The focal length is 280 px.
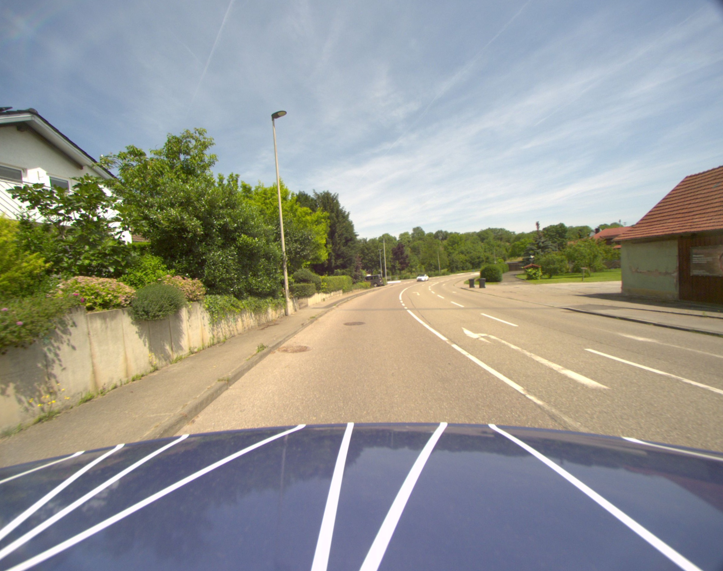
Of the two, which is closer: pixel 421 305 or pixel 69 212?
pixel 69 212

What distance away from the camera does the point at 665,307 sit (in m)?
15.6

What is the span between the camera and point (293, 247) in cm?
1169

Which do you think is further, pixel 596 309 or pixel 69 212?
pixel 596 309

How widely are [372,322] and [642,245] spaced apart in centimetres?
1923

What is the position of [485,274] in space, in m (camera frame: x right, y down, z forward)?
(18.96, -1.75, 43.34)

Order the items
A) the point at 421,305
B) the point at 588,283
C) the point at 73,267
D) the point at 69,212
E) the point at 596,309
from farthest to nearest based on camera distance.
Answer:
the point at 588,283, the point at 421,305, the point at 596,309, the point at 73,267, the point at 69,212

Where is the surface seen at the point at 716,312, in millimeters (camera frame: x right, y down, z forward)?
(16803, 1265, 13787)

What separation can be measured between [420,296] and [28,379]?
2300 centimetres

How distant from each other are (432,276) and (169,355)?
78585 millimetres

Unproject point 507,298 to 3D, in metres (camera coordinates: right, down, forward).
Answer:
(10.43, 0.96, 20.24)

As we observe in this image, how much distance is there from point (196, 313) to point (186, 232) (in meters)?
1.76

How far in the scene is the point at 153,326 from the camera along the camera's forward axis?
164 inches

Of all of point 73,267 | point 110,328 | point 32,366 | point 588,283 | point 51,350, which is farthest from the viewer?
point 588,283

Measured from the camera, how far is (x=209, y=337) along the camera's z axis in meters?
6.20

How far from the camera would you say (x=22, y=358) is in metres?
2.55

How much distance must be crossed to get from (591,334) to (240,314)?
33.2ft

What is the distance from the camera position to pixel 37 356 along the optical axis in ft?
8.76

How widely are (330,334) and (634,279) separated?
72.0ft

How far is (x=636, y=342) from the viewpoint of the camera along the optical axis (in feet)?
24.3

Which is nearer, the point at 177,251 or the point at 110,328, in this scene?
the point at 110,328

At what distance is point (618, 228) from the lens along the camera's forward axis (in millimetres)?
55871

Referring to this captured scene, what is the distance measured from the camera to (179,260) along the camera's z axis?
623cm
